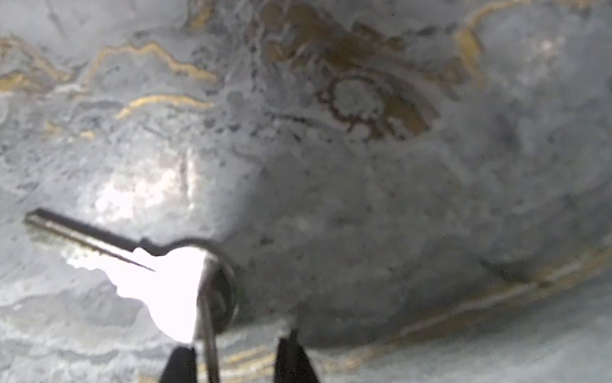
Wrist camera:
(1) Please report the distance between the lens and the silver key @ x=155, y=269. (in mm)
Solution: roughly 103 mm
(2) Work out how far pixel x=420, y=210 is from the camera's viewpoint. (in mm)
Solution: roughly 92 mm
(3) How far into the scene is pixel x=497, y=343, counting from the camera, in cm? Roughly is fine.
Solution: roughly 11 cm
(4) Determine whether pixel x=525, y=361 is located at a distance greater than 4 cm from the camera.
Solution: yes
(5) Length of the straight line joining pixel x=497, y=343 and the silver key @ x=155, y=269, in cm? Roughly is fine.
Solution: roughly 6 cm
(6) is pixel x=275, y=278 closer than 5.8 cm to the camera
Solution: no
